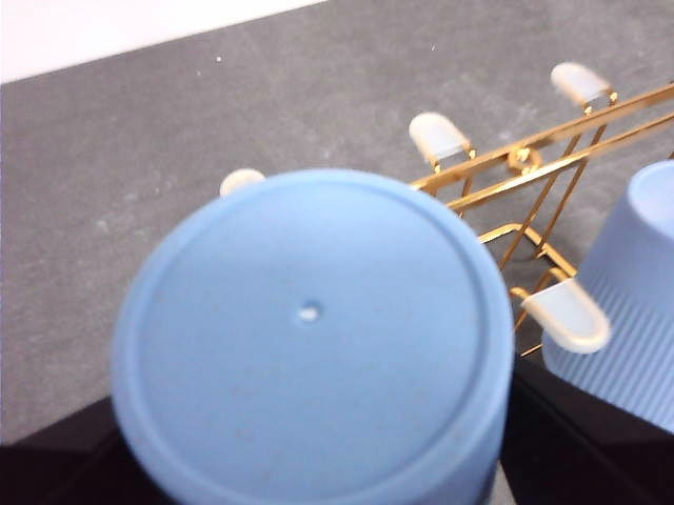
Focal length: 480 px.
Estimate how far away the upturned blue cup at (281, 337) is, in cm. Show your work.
Actual size ≈ 6.3 cm
Edge pixels: (114, 337), (513, 337)
Size in the image = 513 − 114 = 399 px
Distance from the camera = focal length × actual size ÷ size in the image = 480 × 6.3 ÷ 399 = 7.6 cm
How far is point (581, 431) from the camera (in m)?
0.09
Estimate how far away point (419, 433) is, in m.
0.07
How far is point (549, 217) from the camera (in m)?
0.37
